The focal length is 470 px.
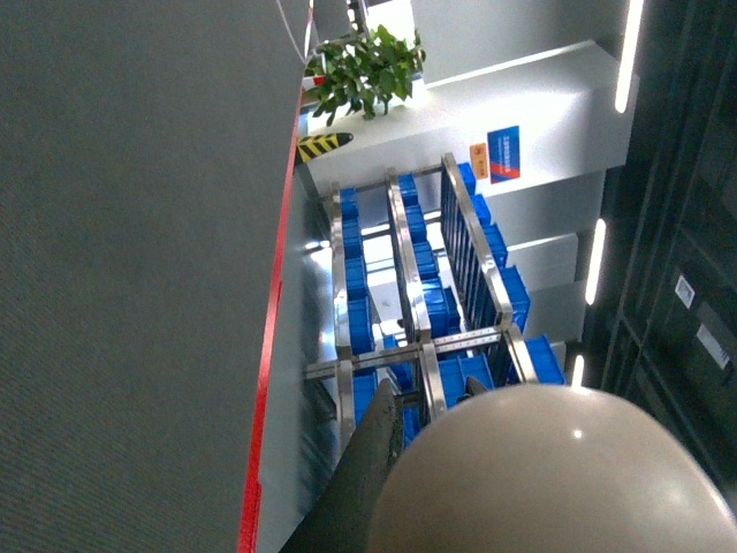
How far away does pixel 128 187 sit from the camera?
0.309 metres

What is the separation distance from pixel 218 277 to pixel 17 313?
8.24 inches

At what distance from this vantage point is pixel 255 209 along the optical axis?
1.814 feet

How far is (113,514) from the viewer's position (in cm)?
23.0

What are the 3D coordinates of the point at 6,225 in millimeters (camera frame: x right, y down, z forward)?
(-169, -29, 210)

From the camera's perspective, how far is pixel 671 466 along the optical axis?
69 mm

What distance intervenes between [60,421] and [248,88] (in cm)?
54.0

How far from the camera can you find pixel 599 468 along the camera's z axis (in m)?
0.069

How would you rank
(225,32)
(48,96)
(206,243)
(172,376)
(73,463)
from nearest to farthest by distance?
(73,463) < (48,96) < (172,376) < (206,243) < (225,32)

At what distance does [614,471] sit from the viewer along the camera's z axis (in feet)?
0.224

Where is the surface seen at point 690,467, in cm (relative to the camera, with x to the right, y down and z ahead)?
(4.8, 2.8, 7.2)

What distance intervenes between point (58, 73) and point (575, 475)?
0.329m

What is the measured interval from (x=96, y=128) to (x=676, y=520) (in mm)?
340

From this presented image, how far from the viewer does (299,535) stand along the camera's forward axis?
0.071 metres

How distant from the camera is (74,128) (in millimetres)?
269

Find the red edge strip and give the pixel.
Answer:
(271, 347)

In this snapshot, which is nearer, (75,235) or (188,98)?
(75,235)

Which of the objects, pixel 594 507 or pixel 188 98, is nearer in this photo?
pixel 594 507
